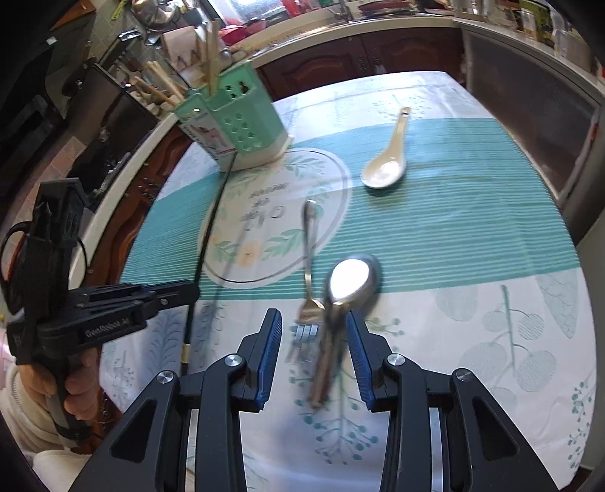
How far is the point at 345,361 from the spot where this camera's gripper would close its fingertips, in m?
0.04

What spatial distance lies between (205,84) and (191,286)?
0.885 ft

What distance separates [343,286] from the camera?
5.84 inches

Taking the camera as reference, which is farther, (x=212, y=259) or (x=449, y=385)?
(x=212, y=259)

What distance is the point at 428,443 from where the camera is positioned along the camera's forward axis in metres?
0.04

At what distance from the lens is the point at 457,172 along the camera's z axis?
0.18 metres

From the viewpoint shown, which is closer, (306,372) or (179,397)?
(179,397)

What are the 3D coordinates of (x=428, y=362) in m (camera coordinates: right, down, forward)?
(0.075, 0.066, 0.124)

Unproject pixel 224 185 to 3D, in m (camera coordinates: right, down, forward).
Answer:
(-0.129, -0.109, 0.312)

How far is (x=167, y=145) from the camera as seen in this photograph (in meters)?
0.60

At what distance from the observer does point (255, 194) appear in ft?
0.89

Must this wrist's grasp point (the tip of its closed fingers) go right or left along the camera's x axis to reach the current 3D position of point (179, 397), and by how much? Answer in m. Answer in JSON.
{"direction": "left", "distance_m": 0.049}

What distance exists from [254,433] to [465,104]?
1.509 feet

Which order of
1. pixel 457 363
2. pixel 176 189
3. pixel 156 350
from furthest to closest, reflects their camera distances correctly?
pixel 176 189 > pixel 156 350 > pixel 457 363

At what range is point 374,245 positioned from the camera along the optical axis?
0.590 ft

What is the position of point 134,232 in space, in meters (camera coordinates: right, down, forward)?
(-0.480, -0.072, 0.487)

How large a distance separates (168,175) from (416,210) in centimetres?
74.5

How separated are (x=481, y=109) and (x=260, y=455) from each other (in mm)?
466

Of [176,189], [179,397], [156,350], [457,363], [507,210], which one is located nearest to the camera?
[179,397]

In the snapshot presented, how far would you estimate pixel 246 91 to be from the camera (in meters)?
0.25

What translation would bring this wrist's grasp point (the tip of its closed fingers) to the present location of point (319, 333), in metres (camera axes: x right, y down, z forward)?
(0.004, 0.016, 0.032)

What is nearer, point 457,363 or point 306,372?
point 457,363

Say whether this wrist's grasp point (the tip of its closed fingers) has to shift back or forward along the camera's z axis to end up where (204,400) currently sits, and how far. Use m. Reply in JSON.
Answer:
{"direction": "back", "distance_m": 0.072}

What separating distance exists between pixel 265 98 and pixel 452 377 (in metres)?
0.32

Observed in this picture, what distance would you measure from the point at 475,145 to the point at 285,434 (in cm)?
32.8

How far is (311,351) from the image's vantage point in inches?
6.17

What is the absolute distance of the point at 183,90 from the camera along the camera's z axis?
23.4 cm
